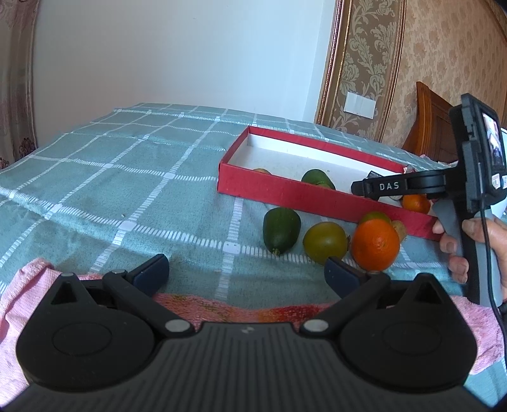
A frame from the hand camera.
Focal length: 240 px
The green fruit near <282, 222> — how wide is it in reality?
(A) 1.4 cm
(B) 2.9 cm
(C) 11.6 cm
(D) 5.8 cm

B

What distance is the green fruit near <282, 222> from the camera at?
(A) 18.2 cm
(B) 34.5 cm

A

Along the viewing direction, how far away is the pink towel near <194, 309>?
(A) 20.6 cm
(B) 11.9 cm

B

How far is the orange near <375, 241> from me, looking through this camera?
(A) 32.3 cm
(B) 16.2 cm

B

